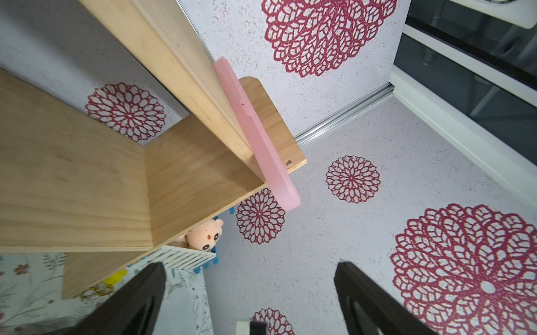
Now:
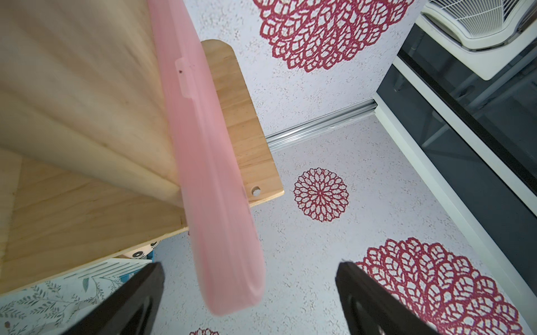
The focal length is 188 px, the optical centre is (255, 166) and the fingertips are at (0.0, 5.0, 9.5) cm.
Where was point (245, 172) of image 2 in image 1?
[280, 153]
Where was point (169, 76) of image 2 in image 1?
[237, 108]
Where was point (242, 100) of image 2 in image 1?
[270, 111]
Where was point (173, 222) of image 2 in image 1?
[242, 191]
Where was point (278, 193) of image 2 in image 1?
[303, 161]
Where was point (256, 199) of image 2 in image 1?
[290, 167]
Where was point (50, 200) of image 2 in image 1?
[169, 193]
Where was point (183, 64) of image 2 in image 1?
[243, 100]
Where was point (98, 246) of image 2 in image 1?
[202, 211]
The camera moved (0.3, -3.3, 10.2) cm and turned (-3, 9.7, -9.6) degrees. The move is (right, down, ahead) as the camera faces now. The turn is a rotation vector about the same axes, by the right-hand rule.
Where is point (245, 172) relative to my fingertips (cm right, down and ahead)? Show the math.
Match in image 1: (280, 153)
Lens distortion: small, but non-square pixels can throw off triangulation
Depth ≈ 16.4 cm
Right of the camera = (x − centre x) × depth ÷ focal length = (245 − 255) × 16.4 ÷ 188 = -0.9 cm
Down from the camera = (y − centre y) × depth ÷ focal length = (172 − 166) × 16.4 ÷ 188 = 0.5 cm
From the fingertips = (right, down, depth) − fingertips = (-0.9, 0.5, 16.4) − (0.0, 5.0, 9.5) = (-0.9, -4.5, 6.9) cm
Between the fingers? no
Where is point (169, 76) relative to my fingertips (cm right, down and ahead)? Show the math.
Match in image 1: (237, 108)
Lens distortion: small
With the camera's turn undone = (237, 108) rotated by (3, -9.7, 9.6) degrees = (215, 90)
Shift in x = 215 − 169 = 46 px
Pixels from centre = 215 − 255 = -40 px
Depth = (focal length × move right − pixels from centre × move ahead) ÷ shift = (188 × 0.3 − (-40) × 10.2) ÷ 46 = (56.4 − (-408)) ÷ 46 = 464.4 ÷ 46 = 10.1 cm
Right of the camera ≈ -4.6 cm
Down from the camera ≈ -4.5 cm
From the fingertips = (right, down, depth) − fingertips = (-4.6, -4.5, 10.1) − (0.0, 5.0, 9.5) = (-4.6, -9.5, 0.6) cm
Between the fingers? no
